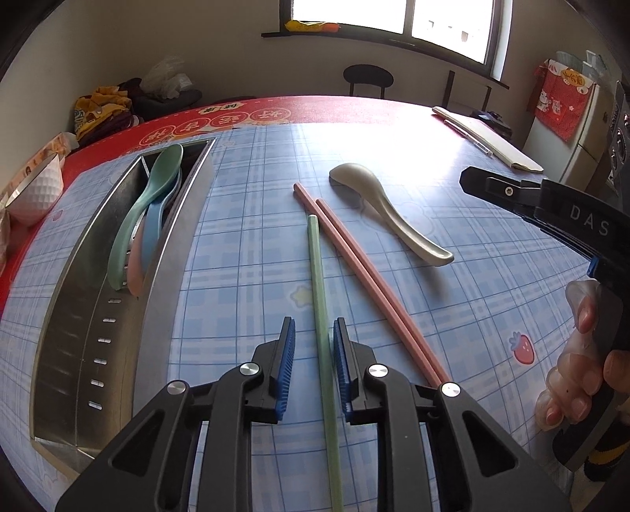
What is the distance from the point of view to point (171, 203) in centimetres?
18.4

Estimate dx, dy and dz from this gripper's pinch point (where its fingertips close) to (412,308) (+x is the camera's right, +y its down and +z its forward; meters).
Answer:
(0.063, -0.005, 0.011)

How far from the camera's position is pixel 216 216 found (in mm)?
190

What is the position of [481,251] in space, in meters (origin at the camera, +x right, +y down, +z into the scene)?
(0.147, -0.009, 0.175)

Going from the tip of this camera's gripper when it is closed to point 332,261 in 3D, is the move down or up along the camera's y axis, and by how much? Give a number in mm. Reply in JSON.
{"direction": "up", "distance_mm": 35}

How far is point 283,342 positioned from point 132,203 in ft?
0.70

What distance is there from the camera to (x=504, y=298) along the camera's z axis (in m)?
0.14

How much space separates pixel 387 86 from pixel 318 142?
1024 millimetres

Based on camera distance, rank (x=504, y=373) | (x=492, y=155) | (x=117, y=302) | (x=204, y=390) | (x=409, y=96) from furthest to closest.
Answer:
(x=409, y=96)
(x=492, y=155)
(x=117, y=302)
(x=504, y=373)
(x=204, y=390)

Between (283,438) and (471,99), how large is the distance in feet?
5.84

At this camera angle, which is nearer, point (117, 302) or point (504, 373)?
point (504, 373)

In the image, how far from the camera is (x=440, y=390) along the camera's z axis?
63mm

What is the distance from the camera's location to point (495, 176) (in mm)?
108

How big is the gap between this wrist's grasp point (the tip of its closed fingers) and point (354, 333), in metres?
0.02

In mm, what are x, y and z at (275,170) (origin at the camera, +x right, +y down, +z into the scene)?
(-39, -94, 236)

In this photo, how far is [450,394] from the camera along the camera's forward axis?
0.06 m

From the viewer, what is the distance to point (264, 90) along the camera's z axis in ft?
3.15

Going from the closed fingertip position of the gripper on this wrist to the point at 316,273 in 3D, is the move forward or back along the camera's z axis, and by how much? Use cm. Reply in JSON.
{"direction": "forward", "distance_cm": 2.3}

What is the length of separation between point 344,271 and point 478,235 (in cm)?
14.1

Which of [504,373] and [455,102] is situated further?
[455,102]

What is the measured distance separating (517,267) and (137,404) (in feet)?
0.93

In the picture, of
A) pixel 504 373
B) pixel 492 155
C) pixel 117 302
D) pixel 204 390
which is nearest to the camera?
pixel 204 390

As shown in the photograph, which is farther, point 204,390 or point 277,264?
point 277,264

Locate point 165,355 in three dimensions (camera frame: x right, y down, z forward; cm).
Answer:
(-8.3, 5.3, 11.1)

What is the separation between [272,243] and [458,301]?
13.8cm

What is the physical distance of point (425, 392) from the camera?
69 mm

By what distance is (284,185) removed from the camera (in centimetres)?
21.8
